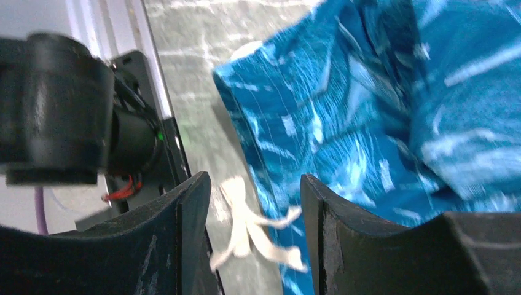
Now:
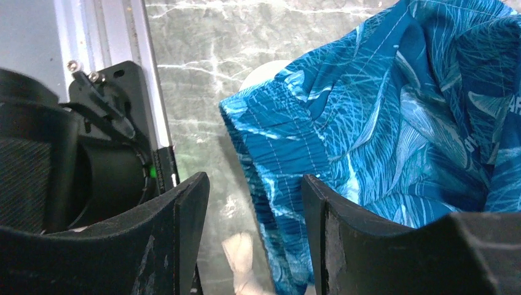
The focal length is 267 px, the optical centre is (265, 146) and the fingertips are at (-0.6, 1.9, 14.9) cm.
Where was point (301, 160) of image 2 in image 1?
[276, 105]
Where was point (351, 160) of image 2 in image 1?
[313, 104]
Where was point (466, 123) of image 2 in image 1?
[395, 75]
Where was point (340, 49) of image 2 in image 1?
[300, 26]
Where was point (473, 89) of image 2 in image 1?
[398, 50]
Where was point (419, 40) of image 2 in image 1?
[355, 15]
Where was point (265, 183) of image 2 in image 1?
[251, 123]
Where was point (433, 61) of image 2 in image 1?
[368, 32]
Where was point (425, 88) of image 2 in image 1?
[365, 53]
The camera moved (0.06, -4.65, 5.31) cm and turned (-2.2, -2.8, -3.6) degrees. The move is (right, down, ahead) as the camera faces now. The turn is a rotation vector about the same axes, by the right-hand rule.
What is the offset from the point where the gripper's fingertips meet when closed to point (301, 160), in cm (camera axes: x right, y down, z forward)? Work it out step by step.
Same point in image 1: (276, 105)
Lens distortion: small
Without the rotation = (276, 105) rotated by (2.2, 2.8, 3.6) degrees = (292, 95)
Shift in y = 95 − 160 = -65 px
Pixels from centre = 95 − 146 = -51 px
Depth = (focal length × move down − pixels from centre × move ahead) / shift = (267 × (-4.65) − (-51) × 5.31) / (-65) = (-1241.55 − (-270.81)) / (-65) = -970.74 / (-65) = 14.9 cm
Right of the camera = (x − centre x) × depth / focal length = (301 − 265) × 14.9 / 267 = 2.0 cm
Down from the camera = (y − centre y) × depth / focal length = (160 − 146) × 14.9 / 267 = 0.8 cm
From the fingertips = (right, down, depth) − fingertips = (2.0, 0.8, 14.9) − (-0.6, 1.9, 14.9) = (2.6, -1.1, 0.0) cm
Between the fingers? maybe
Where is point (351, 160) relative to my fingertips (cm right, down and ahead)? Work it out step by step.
Same point in image 1: (313, 104)
Lens distortion: small
Without the rotation = (313, 104) rotated by (2.2, 2.8, 3.6) degrees = (330, 97)
Shift in y = 97 − 160 = -63 px
Pixels from centre = 97 − 146 = -49 px
Depth = (focal length × move down − pixels from centre × move ahead) / shift = (267 × (-4.65) − (-49) × 5.31) / (-63) = (-1241.55 − (-260.19)) / (-63) = -981.36 / (-63) = 15.6 cm
Right of the camera = (x − centre x) × depth / focal length = (351 − 265) × 15.6 / 267 = 5.0 cm
Down from the camera = (y − centre y) × depth / focal length = (160 − 146) × 15.6 / 267 = 0.8 cm
From the fingertips = (right, down, depth) − fingertips = (5.0, 0.8, 15.6) − (-0.6, 1.9, 14.9) = (5.6, -1.1, 0.7) cm
Between the fingers? no
